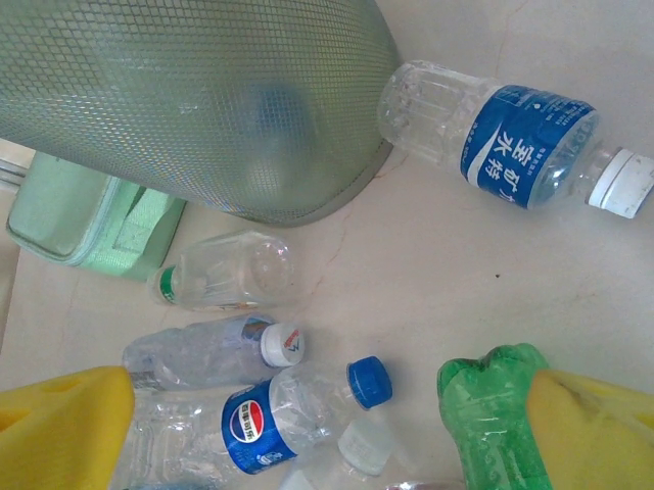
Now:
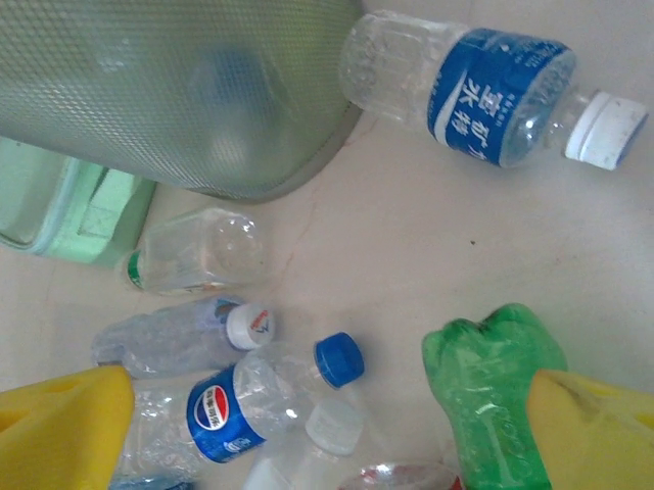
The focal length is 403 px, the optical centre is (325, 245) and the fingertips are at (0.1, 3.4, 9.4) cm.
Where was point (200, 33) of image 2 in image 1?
[247, 69]
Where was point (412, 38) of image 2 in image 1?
[449, 89]
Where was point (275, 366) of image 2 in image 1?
[308, 385]
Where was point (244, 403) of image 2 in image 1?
[279, 419]
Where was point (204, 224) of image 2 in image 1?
[243, 246]
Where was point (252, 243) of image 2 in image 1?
[285, 265]
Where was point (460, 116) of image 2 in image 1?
[493, 163]
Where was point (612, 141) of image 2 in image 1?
[633, 194]
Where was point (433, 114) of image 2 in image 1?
[467, 159]
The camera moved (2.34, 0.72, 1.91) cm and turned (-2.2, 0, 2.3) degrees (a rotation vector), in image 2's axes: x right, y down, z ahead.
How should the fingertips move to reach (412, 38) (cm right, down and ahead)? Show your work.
Match in image 1: (449, 89)
Lens distortion: small
With the camera's turn undone = (449, 89) rotated by (2.2, 0, -2.3) degrees = (444, 66)
Disparity in x = 444 − 412 = 32 px
Pixels from centre = 444 − 325 = 119 px
Depth = (focal length × move right − pixels from centre × move ahead) / disparity = (403 × 2.34 − 119 × 1.91) / 32 = (943.02 − 227.29) / 32 = 715.73 / 32 = 22.4 cm
Right of the camera = (x − centre x) × depth / focal length = (412 − 325) × 22.4 / 403 = 4.8 cm
Down from the camera = (y − centre y) × depth / focal length = (38 − 245) × 22.4 / 403 = -11.5 cm
From the fingertips = (right, down, depth) − fingertips = (4.8, -11.5, 22.4) − (0.1, 3.4, 9.4) = (4.7, -14.9, 13.0) cm
Is that point where the fingertips would close? no
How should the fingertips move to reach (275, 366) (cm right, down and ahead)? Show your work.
Match in image 1: (308, 385)
Lens distortion: small
With the camera's turn undone = (308, 385) rotated by (2.2, 0, -2.3) degrees = (313, 368)
Disparity in x = 313 − 275 = 38 px
Pixels from centre = 313 − 325 = -12 px
Depth = (focal length × move right − pixels from centre × move ahead) / disparity = (403 × 2.34 − (-12) × 1.91) / 38 = (943.02 − (-22.92)) / 38 = 965.94 / 38 = 25.4 cm
Right of the camera = (x − centre x) × depth / focal length = (275 − 325) × 25.4 / 403 = -3.2 cm
Down from the camera = (y − centre y) × depth / focal length = (366 − 245) × 25.4 / 403 = 7.6 cm
From the fingertips = (right, down, depth) − fingertips = (-3.2, 7.6, 25.4) − (0.1, 3.4, 9.4) = (-3.3, 4.2, 16.0) cm
Is that point where the fingertips would close? no
